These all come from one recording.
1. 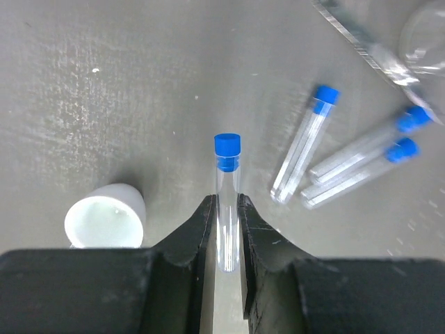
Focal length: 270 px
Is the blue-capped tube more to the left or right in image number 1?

right

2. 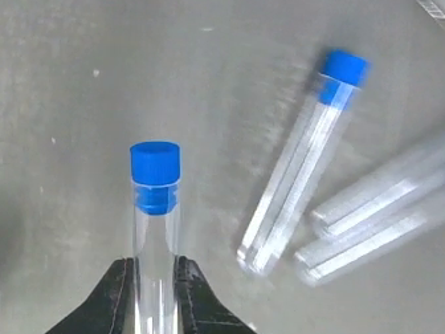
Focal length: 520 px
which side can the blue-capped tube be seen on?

right

